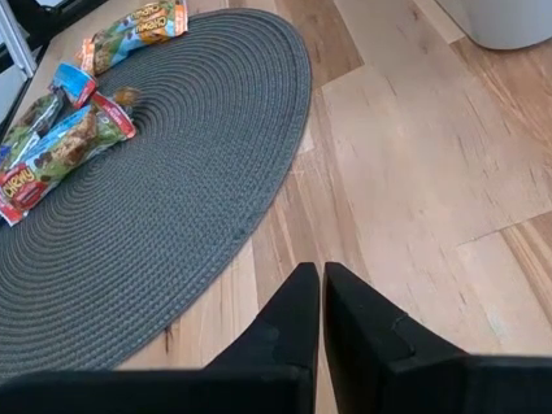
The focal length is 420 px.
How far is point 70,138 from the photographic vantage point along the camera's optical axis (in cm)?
33.2

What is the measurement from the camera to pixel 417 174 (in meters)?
0.197

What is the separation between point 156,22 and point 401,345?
0.417 m

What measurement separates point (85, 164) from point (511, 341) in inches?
12.93

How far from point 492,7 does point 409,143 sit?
70 mm

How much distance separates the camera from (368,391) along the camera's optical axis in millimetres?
65

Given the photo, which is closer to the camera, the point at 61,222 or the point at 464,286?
the point at 464,286

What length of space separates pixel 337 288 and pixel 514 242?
0.107 meters

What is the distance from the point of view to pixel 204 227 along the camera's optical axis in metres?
0.237

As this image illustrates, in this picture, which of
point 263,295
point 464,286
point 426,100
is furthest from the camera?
point 426,100

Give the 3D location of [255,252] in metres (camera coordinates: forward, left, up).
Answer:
(0.215, 0.011, -0.023)

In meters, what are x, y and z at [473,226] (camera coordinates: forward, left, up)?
(0.170, -0.080, -0.008)

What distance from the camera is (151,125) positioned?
33.4cm

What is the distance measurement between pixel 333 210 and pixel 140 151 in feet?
0.580

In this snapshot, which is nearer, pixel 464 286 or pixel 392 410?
pixel 392 410

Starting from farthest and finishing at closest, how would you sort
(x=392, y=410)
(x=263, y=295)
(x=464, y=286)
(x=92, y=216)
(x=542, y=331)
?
(x=92, y=216) → (x=263, y=295) → (x=464, y=286) → (x=542, y=331) → (x=392, y=410)

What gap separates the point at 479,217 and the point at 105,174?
0.265 m

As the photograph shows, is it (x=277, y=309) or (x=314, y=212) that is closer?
(x=277, y=309)

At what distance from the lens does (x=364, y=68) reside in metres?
0.256

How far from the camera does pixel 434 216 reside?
0.594 ft

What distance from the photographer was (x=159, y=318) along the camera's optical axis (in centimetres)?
21.4

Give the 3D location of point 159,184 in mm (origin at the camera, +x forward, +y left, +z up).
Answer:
(282, 78, 15)

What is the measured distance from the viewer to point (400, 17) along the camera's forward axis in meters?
0.267
